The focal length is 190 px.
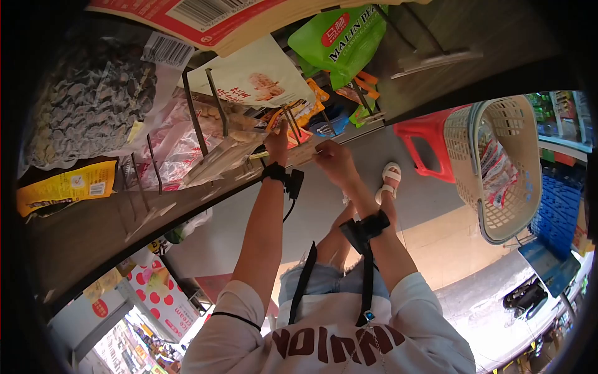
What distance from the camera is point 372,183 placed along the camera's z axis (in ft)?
3.37

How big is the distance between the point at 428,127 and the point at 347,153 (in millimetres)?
466

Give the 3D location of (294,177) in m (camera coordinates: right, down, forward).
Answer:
(-0.033, -0.041, 0.433)

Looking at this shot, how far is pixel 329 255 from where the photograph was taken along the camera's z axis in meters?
0.58

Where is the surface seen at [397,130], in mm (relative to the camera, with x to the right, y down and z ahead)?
(481, -360, 931)

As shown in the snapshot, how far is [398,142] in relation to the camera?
1.03 meters

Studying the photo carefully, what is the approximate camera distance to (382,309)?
0.36 metres

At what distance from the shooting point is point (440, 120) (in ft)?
1.66

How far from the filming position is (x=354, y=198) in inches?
12.82

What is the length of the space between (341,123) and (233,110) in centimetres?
47.6

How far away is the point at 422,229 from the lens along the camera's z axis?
1.30 m

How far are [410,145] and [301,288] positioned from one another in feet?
2.62

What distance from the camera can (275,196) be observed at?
1.194 feet

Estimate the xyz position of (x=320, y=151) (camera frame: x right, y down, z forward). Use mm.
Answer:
(23, -91, 390)

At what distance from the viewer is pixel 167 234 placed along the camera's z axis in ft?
1.47

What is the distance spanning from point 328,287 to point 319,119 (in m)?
0.57
